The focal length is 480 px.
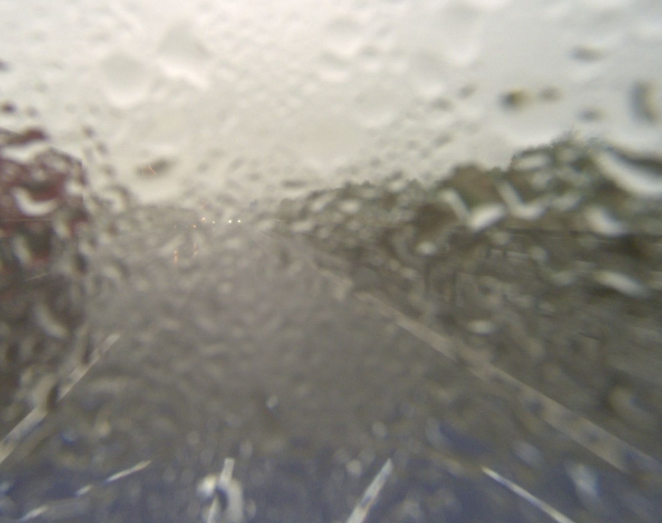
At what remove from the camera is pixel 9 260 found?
11.4 meters

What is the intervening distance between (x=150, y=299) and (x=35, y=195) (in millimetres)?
7041

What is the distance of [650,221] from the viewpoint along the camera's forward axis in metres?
51.6

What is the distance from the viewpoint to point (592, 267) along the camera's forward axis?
647cm

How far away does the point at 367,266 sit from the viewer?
1697 centimetres

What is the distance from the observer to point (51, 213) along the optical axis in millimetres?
14182

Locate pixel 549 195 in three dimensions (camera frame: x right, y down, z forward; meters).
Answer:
(25.30, -8.43, 64.99)

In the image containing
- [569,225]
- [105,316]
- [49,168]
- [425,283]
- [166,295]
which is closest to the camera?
[105,316]

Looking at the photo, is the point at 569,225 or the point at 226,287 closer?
the point at 226,287

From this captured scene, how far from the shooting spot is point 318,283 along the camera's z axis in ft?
37.5

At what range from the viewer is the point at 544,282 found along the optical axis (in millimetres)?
6947

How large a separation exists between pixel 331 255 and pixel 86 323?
1262 centimetres

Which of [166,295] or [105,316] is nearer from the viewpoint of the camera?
[105,316]

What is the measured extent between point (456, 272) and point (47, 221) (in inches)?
478

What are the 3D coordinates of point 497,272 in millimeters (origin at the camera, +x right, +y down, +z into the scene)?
(2397, 122, 8107)

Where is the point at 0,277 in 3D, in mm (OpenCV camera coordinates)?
(-9347, 513, 11977)

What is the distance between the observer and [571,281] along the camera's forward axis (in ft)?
40.2

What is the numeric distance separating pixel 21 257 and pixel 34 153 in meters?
3.28

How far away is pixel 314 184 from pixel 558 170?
7722 centimetres

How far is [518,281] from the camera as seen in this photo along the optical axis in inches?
298

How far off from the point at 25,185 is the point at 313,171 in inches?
500

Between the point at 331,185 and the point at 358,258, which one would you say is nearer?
the point at 331,185

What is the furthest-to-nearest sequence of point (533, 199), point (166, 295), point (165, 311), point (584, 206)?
point (533, 199)
point (584, 206)
point (166, 295)
point (165, 311)
